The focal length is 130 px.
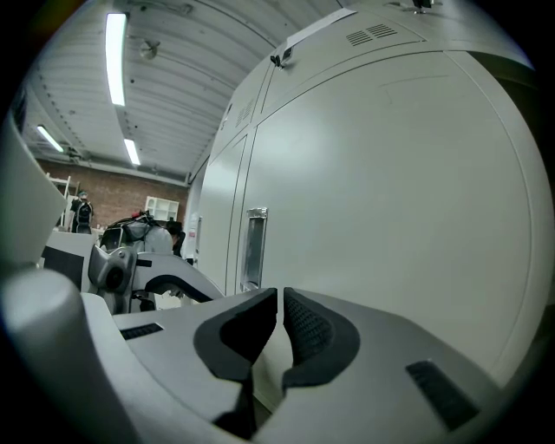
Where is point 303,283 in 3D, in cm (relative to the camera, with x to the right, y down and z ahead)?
(1.8, 4.8, 9.9)

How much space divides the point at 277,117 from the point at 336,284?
0.691ft

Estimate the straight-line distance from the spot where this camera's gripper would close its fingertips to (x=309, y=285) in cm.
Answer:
3.2

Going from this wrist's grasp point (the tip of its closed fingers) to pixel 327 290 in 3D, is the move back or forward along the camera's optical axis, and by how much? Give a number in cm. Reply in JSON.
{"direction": "back", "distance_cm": 2.2}

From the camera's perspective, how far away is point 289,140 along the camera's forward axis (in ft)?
0.435

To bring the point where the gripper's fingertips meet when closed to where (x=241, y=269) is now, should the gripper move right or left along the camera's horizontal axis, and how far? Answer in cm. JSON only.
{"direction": "left", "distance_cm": 4.4}

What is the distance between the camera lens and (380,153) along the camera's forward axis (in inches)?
2.71

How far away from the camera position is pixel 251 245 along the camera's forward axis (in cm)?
15.6

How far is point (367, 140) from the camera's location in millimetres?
75

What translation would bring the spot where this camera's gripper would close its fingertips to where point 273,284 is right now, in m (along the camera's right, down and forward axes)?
(0.001, 0.007, 0.015)

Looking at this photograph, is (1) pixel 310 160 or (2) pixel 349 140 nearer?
(2) pixel 349 140

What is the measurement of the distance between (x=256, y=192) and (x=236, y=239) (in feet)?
0.247

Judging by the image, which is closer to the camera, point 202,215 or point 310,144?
point 310,144

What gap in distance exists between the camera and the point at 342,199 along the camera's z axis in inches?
3.38

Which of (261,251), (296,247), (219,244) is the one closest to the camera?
(296,247)

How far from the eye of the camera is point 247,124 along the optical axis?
226mm

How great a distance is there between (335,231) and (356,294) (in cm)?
4.4

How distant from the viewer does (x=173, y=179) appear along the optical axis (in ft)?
12.046

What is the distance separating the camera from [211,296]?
12.0 centimetres

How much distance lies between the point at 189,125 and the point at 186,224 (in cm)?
265.2

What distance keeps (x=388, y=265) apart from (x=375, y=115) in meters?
0.107

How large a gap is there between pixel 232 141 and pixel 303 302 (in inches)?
12.94

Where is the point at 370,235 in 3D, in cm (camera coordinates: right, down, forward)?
(5.5, 0.7, 7.1)

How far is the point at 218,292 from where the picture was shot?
0.127m

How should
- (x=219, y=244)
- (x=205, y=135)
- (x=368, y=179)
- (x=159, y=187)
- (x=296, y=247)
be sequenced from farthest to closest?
(x=159, y=187) > (x=205, y=135) > (x=219, y=244) > (x=296, y=247) > (x=368, y=179)

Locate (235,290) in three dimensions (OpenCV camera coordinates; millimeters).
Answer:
(-65, 97, 173)

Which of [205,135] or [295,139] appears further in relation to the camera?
[205,135]
